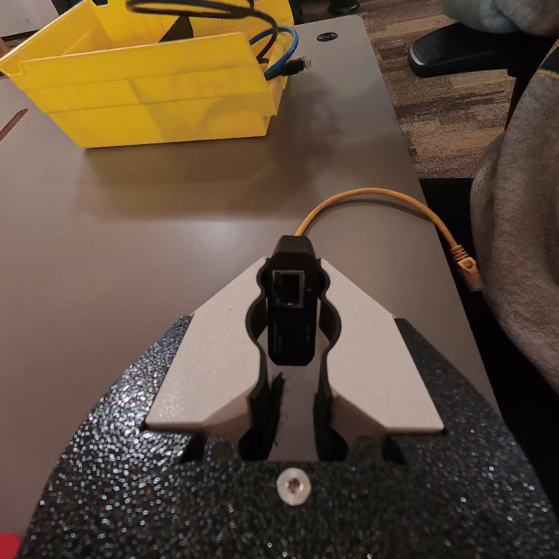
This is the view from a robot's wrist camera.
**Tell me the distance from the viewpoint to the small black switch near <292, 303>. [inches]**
4.6 in

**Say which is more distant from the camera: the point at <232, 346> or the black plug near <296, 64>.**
the black plug near <296, 64>

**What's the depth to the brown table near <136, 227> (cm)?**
30.5 cm

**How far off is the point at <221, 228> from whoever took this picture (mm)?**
282 mm

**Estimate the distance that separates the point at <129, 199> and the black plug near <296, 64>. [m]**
0.240 m

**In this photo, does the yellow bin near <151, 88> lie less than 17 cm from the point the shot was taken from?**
no

